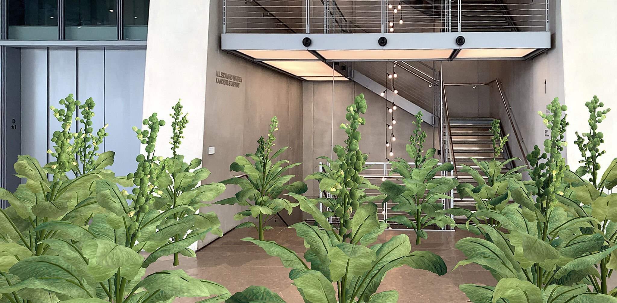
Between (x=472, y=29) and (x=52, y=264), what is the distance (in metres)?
12.0

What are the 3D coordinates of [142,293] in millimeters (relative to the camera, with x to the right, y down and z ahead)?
(-777, 665, 2195)

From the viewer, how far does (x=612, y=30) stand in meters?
6.11

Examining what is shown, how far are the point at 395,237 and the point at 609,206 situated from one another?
1.37 meters

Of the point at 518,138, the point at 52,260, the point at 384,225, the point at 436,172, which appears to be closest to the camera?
the point at 52,260

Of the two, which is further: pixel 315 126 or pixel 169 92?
pixel 315 126

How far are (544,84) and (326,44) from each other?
135 inches

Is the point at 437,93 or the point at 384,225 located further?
the point at 437,93

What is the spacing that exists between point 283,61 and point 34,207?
5976 millimetres

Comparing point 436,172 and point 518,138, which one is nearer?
point 436,172

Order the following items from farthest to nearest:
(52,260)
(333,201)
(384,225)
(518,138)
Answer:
(518,138), (333,201), (384,225), (52,260)

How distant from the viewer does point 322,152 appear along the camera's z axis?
11.9 meters

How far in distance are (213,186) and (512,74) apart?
7.50 meters

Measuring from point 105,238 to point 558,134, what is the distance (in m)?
2.19

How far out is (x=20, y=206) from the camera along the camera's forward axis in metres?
2.56

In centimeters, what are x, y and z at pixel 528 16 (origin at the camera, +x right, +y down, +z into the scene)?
(417, -256, 888)

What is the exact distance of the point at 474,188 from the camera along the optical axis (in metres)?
4.73

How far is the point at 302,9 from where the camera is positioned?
34.7 feet

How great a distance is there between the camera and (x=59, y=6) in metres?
7.32

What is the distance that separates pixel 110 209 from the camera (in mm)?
2074

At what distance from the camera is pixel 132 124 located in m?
7.52

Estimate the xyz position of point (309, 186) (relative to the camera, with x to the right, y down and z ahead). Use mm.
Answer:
(27, 877, 11859)

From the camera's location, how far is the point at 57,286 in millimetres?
1866
